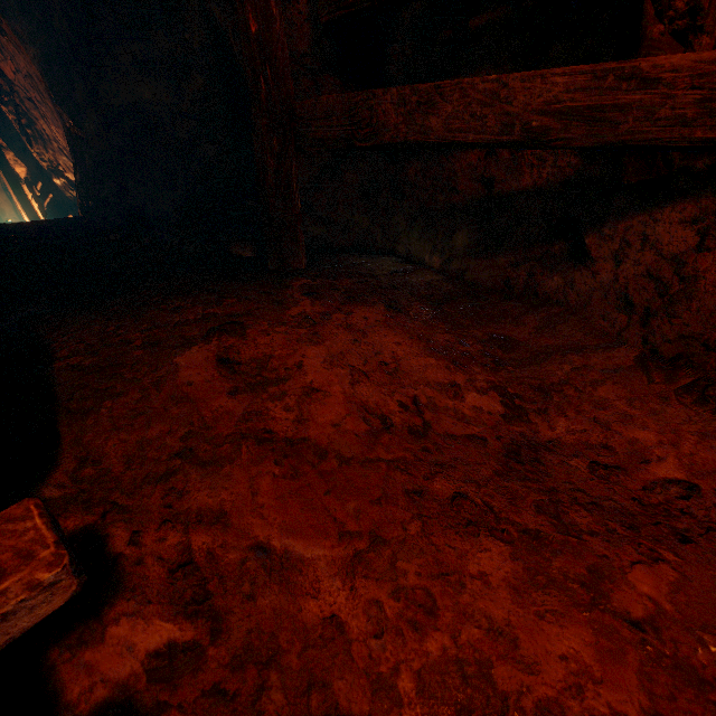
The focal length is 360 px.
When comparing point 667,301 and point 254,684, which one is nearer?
point 254,684

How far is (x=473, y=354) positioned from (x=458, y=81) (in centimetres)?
113

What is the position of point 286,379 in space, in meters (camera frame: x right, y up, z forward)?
(-0.28, -0.09, 1.40)

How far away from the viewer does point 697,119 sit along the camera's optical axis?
108 centimetres

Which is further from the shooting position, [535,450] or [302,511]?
[535,450]

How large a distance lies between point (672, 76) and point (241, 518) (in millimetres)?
1818

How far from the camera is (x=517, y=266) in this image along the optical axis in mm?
1954

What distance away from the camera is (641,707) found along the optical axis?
61cm

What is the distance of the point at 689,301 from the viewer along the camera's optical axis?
126cm

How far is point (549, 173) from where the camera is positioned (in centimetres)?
173

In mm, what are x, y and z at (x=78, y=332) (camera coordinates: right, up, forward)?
(-1396, 126, 1790)

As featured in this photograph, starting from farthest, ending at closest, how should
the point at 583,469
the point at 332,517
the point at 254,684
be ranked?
1. the point at 583,469
2. the point at 332,517
3. the point at 254,684

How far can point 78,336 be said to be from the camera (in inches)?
68.4

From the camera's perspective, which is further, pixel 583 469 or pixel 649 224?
pixel 649 224

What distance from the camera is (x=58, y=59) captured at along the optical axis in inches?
170

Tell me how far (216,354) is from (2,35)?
7376mm

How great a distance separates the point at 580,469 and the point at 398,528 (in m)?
0.62

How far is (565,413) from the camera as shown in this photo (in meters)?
1.33

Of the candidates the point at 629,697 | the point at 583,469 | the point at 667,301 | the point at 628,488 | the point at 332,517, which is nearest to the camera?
the point at 629,697

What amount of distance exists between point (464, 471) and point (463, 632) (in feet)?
1.38

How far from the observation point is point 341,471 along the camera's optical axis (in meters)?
1.09

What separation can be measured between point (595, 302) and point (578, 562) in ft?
3.82

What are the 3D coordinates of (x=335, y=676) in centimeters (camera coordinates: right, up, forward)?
(-5, -65, 73)
